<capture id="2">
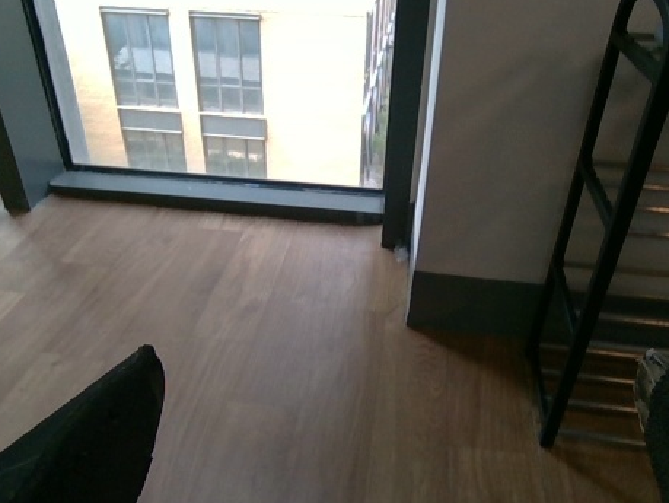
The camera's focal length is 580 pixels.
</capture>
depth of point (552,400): 67 cm.
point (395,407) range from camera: 73 cm.
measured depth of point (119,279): 98 cm.
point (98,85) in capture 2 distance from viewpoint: 123 cm.
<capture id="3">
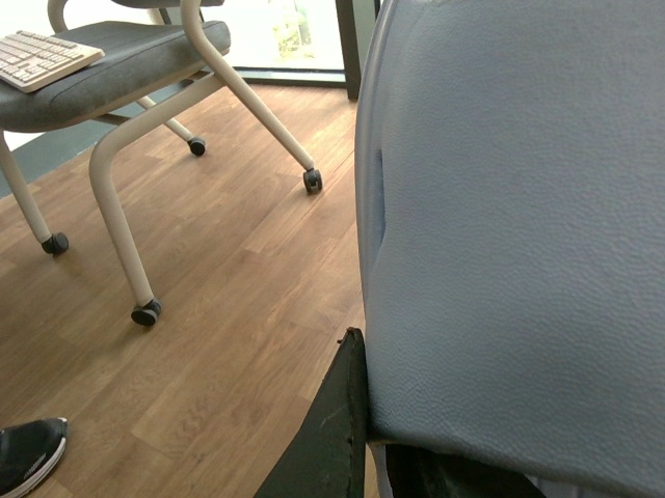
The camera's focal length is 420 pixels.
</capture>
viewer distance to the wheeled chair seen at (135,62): 66 cm.
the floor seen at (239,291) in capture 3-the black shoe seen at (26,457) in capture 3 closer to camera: The black shoe.
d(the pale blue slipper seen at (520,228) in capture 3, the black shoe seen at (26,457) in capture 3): 83 cm.
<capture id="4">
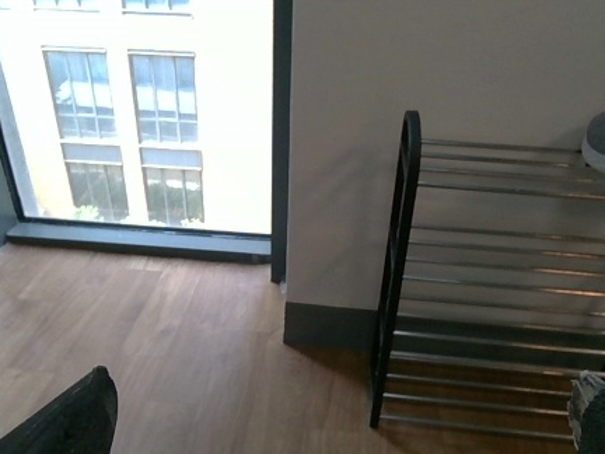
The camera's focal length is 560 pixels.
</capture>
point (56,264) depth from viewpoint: 143 cm.
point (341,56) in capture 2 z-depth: 109 cm.
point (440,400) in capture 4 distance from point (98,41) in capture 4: 115 cm.
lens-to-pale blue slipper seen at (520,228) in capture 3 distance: 6 cm.
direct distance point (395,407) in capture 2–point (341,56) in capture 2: 67 cm.
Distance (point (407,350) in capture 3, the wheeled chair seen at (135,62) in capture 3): 75 cm.
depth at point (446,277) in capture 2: 83 cm.
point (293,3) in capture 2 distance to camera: 106 cm.
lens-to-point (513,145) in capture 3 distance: 6 cm.
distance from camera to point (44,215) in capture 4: 164 cm.
